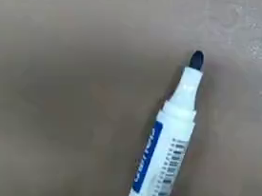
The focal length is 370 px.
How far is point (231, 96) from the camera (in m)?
0.146
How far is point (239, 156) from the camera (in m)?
0.147
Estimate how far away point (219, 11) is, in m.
0.145
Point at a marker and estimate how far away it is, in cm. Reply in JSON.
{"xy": [156, 173], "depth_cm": 14.1}
